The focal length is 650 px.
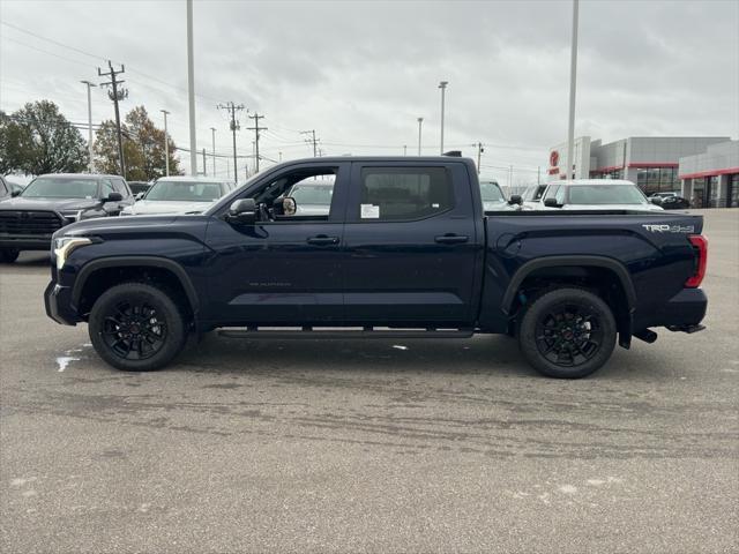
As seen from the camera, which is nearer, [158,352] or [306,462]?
[306,462]

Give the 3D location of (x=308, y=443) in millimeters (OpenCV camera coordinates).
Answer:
(-381, 1050, 4078)

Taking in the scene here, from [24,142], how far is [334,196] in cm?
8221

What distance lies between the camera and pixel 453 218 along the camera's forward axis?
17.8 feet

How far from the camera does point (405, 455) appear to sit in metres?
3.91

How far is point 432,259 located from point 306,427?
1.81 m

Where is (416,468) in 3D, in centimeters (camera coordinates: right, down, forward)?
(27, 110, 373)

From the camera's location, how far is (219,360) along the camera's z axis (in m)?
6.05

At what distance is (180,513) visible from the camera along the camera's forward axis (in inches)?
126

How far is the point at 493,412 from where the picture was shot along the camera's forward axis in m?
4.67

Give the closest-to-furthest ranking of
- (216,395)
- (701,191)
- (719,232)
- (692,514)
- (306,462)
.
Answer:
(692,514) < (306,462) < (216,395) < (719,232) < (701,191)

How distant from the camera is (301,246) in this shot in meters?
5.40

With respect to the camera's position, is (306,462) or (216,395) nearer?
(306,462)

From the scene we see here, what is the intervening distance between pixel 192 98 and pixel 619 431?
22050 mm

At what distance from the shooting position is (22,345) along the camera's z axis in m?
6.56

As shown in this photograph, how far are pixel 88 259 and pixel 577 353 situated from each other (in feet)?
13.8

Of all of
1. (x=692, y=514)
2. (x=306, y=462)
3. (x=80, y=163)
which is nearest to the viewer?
(x=692, y=514)

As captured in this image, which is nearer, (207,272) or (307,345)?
(207,272)

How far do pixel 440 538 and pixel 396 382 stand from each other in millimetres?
2434

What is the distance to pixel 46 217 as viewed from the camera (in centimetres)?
1252

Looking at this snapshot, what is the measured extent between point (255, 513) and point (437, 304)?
8.75 feet

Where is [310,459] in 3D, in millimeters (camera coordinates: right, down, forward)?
(-352, 1083, 3838)

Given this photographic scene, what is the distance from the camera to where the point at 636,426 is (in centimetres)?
442
